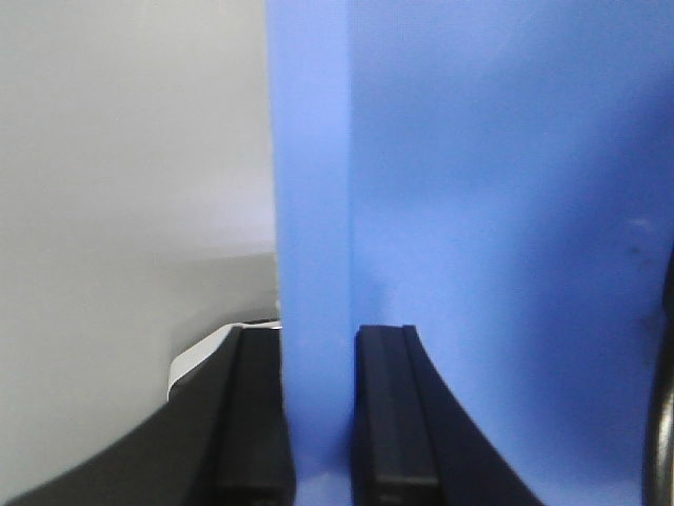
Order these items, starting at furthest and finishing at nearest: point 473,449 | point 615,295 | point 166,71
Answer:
point 166,71 → point 615,295 → point 473,449

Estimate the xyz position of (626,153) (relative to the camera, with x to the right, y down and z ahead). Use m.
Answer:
(0.096, -0.024, 0.168)

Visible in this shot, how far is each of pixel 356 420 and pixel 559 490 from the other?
162 mm

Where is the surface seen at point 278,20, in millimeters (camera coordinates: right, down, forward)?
(-7, -34, 84)

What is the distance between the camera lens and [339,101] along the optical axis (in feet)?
0.286

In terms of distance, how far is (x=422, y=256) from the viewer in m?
0.170

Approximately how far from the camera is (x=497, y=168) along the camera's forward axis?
154 mm

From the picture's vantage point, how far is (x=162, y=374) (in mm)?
1028

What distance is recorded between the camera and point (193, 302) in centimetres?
104.9

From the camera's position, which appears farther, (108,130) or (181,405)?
(108,130)

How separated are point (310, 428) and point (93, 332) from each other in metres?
1.074

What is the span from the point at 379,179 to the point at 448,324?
0.187 feet

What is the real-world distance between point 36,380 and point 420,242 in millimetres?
1117

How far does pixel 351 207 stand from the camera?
0.299ft

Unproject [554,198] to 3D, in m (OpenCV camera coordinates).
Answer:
(0.070, -0.009, 0.159)

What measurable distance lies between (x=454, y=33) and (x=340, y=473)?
13.6 cm

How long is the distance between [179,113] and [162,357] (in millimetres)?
489

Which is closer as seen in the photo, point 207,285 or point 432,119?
point 432,119

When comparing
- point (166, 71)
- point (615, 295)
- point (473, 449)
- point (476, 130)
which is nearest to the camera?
point (473, 449)

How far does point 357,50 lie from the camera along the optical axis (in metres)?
0.191

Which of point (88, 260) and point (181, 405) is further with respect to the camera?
point (88, 260)

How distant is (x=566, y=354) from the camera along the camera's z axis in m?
0.190

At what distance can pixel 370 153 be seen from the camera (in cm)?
18.9
